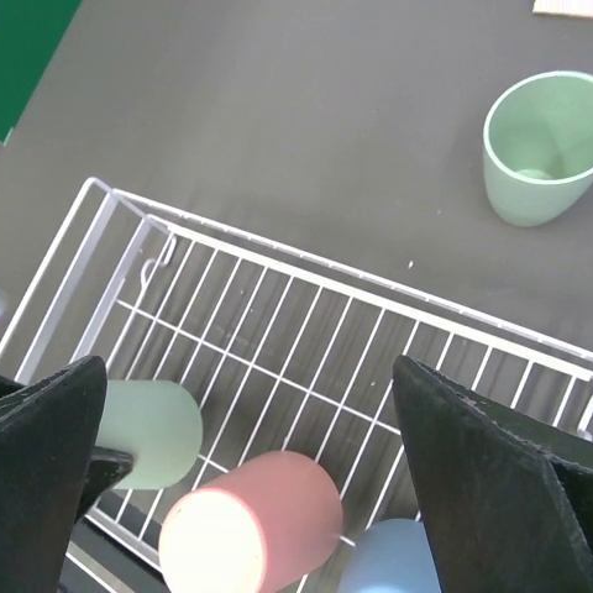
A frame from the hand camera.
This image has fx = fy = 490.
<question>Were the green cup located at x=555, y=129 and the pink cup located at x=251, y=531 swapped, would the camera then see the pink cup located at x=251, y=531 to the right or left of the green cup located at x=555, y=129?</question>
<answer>right</answer>
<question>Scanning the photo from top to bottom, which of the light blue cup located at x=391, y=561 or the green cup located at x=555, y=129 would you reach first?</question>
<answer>the green cup</answer>
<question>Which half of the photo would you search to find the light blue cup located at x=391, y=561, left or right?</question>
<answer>right</answer>
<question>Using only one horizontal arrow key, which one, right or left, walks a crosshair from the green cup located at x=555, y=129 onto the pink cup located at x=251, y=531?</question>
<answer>left</answer>
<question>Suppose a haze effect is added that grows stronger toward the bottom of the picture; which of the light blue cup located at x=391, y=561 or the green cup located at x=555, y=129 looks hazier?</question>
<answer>the light blue cup</answer>
